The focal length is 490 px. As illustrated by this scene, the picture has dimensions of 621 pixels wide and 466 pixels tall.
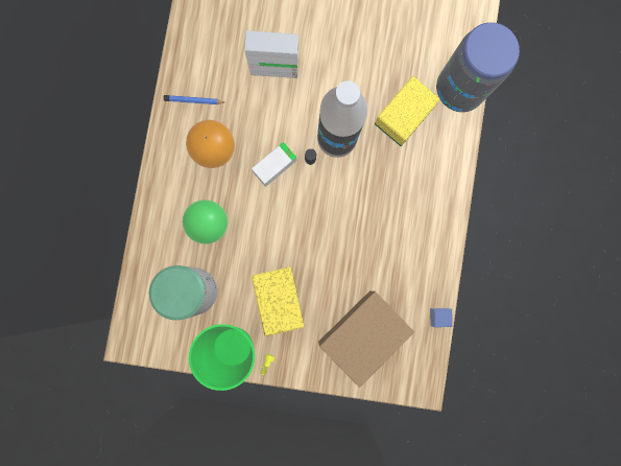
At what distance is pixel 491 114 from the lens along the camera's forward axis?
1546mm

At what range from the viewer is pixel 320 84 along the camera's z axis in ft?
2.679

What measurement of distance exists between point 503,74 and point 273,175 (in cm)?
35.9

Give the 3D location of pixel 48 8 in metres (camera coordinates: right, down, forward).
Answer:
(-0.443, -0.378, 0.877)

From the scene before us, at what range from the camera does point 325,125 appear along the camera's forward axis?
68.4cm

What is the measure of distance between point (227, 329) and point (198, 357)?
2.98 inches

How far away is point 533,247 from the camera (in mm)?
1505

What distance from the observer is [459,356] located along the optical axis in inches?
57.78

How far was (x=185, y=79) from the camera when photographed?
813 mm

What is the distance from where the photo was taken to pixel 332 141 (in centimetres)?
72.4

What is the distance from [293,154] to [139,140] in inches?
29.76

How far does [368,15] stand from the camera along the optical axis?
83.0 cm

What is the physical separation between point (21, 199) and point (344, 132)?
0.586 meters

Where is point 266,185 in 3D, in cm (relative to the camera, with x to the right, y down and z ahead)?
(-6.9, -7.5, 79.3)

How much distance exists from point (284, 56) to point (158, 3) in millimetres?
804

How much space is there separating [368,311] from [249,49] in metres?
0.417

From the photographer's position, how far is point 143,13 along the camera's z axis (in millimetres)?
1279

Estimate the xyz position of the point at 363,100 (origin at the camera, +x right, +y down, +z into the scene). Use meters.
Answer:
(0.072, -0.176, 0.666)
